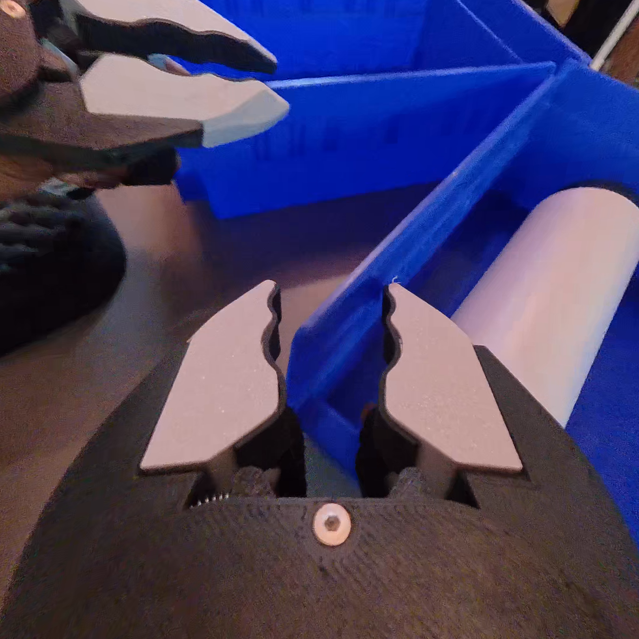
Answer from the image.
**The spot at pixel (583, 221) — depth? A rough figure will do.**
approximately 18 centimeters

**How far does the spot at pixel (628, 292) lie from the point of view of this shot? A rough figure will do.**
approximately 25 centimeters

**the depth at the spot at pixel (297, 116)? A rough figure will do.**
approximately 18 centimeters

